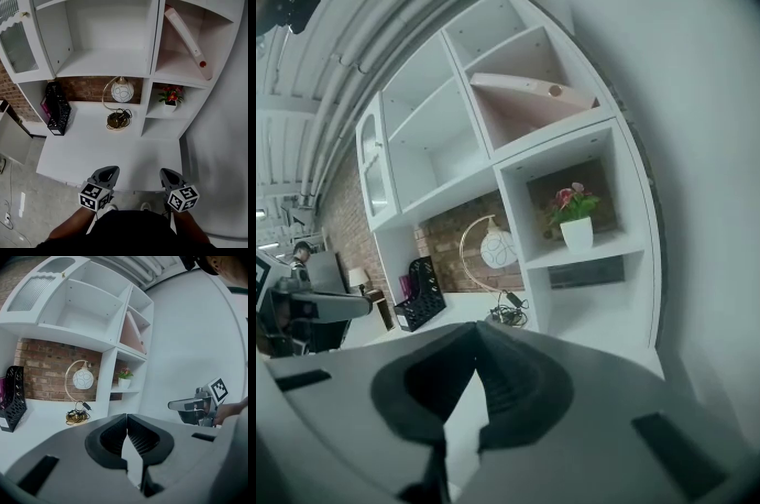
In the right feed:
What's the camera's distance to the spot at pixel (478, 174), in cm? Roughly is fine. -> roughly 41 cm
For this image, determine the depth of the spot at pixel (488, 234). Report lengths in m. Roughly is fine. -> roughly 0.57 m
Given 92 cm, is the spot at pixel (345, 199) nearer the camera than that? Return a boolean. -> false
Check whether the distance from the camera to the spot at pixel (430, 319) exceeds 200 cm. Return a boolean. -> false
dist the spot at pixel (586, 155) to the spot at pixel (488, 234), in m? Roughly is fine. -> roughly 0.39 m
